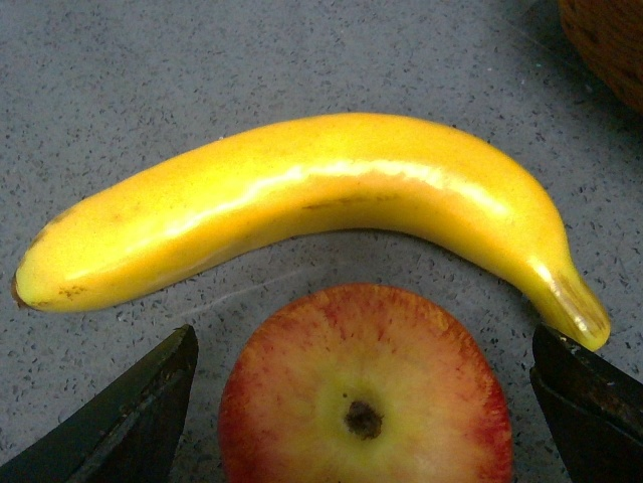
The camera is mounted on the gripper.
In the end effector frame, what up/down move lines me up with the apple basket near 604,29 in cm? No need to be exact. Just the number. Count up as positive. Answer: +6
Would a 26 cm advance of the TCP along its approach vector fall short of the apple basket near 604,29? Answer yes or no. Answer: no
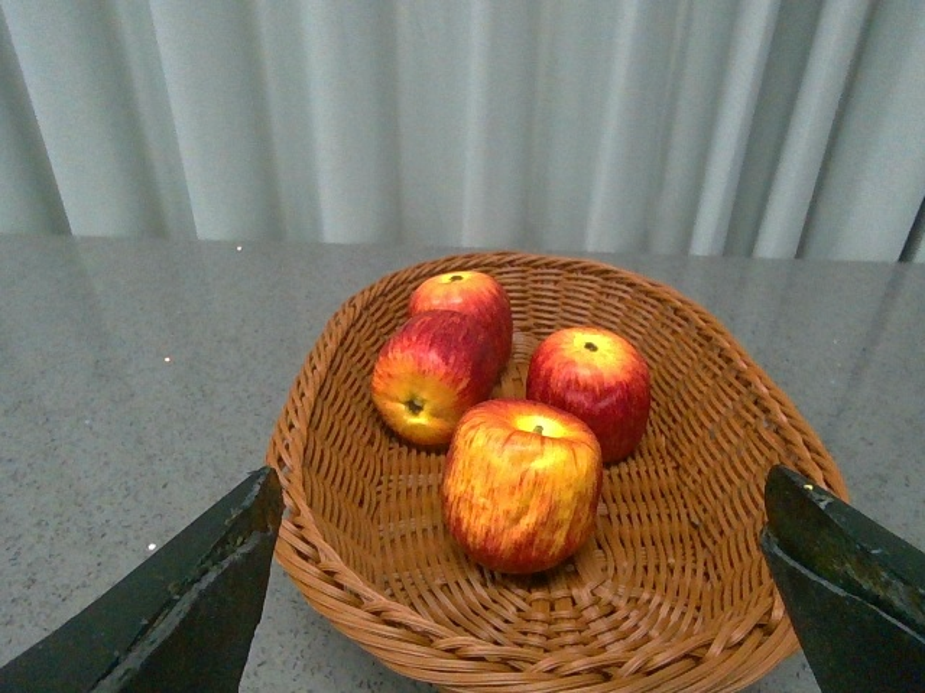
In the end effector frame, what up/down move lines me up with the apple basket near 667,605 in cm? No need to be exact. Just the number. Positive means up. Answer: -14
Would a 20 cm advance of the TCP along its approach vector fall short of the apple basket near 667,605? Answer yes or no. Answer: no
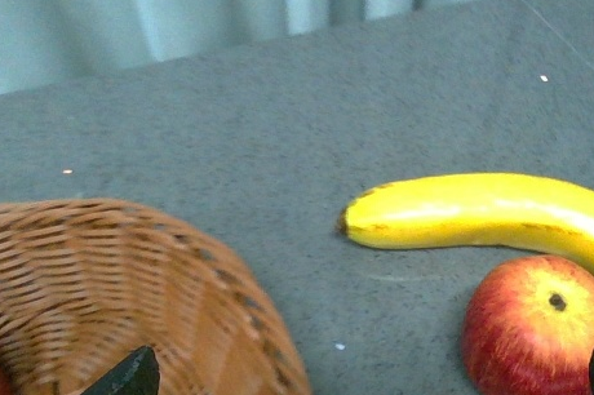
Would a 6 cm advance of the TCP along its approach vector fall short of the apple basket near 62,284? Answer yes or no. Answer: yes
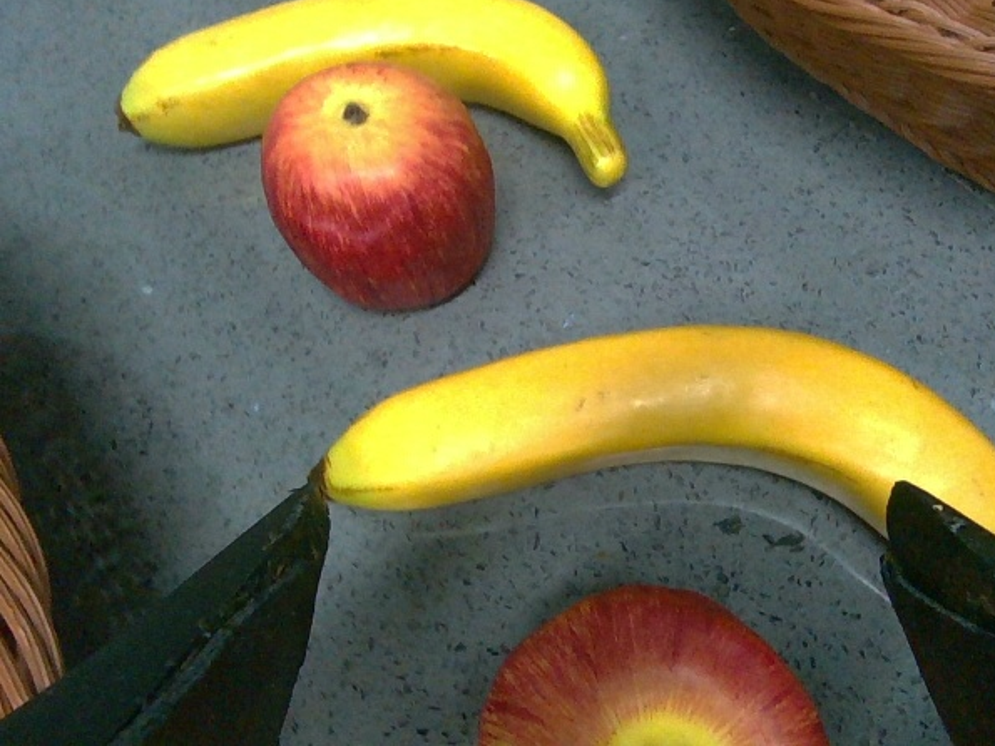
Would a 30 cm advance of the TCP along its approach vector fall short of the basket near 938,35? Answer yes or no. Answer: no
